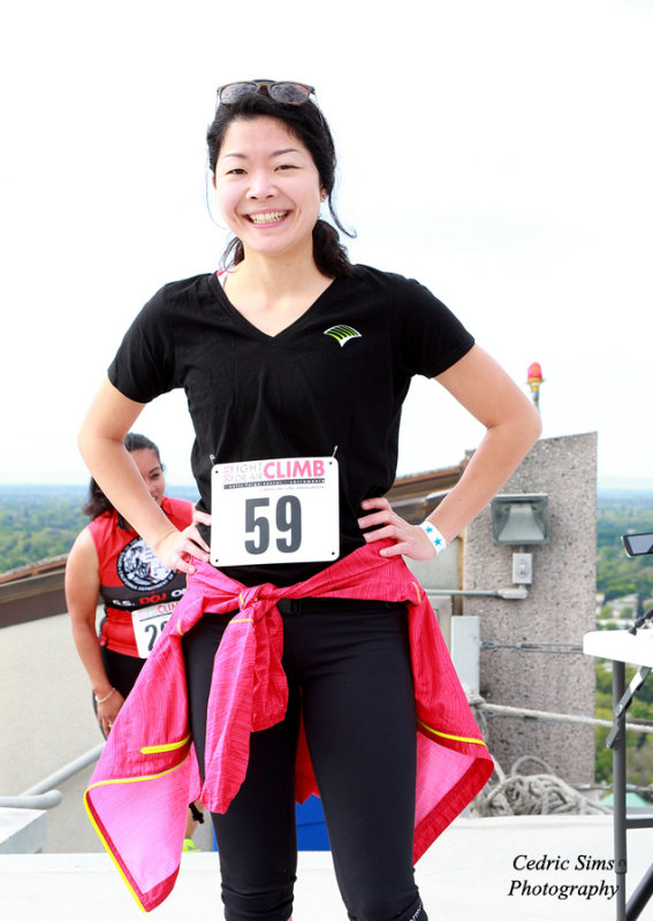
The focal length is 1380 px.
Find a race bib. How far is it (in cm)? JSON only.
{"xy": [275, 511], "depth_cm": 214.7}
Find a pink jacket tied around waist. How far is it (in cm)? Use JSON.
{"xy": [255, 703], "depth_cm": 206.2}
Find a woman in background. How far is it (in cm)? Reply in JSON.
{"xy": [121, 591], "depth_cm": 397.6}
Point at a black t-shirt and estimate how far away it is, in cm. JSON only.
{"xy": [295, 383], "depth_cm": 212.0}
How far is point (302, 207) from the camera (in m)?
2.192
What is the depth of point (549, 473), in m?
4.978
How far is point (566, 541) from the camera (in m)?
4.947
